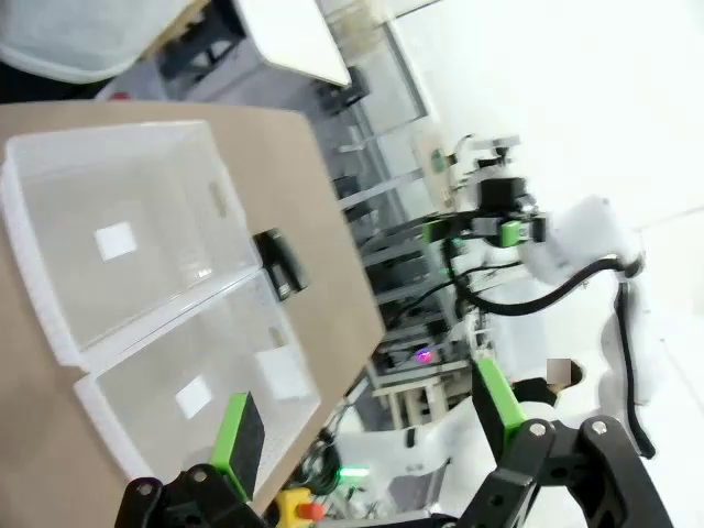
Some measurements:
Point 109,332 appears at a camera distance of 1.2 feet.
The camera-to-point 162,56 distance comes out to 5.2 feet.
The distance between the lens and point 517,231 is 1.3 feet.
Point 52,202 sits 1.1 feet from the camera.
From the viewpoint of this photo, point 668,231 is 10.6 feet away.
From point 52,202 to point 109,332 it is 0.5 feet.
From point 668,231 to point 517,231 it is 13.9 feet.
